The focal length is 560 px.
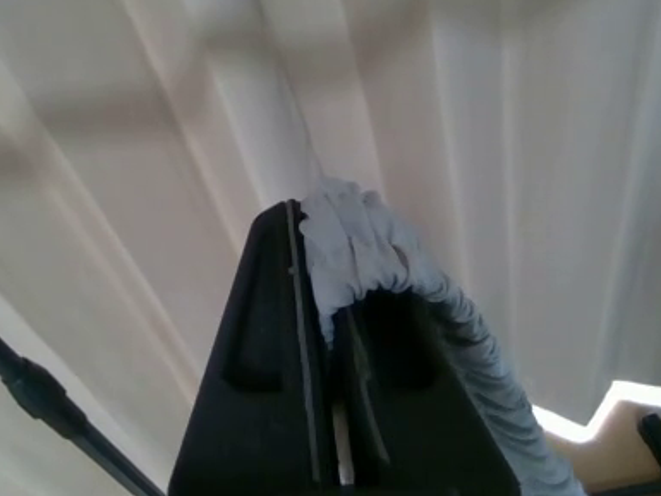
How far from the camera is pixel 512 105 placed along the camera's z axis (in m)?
0.54

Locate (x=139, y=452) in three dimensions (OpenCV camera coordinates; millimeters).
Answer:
(-313, 335, 885)

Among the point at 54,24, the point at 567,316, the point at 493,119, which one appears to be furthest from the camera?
the point at 567,316

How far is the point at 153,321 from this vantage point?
0.66m

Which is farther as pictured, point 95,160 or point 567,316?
point 567,316

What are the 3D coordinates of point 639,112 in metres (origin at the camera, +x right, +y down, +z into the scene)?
(0.298, -0.132, 0.576)

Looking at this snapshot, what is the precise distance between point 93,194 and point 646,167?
57.5 cm

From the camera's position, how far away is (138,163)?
502 mm

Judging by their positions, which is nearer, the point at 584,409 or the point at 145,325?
the point at 145,325

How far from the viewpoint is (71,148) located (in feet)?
1.56

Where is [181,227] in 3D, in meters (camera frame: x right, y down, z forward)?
(-0.155, -0.021, 0.563)

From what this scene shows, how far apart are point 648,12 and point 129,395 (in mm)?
737

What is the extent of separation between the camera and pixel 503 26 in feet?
1.59

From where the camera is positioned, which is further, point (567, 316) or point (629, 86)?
point (567, 316)

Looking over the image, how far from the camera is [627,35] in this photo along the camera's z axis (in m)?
0.51

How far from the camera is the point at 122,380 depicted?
740 mm

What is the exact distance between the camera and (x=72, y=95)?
1.450 ft

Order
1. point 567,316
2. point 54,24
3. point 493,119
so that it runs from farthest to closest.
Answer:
point 567,316 > point 493,119 > point 54,24

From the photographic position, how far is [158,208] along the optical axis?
21.34 inches

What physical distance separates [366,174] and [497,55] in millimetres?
157

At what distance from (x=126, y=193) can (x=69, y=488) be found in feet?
2.48

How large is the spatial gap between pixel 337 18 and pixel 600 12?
223 millimetres

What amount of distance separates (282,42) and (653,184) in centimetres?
45.0
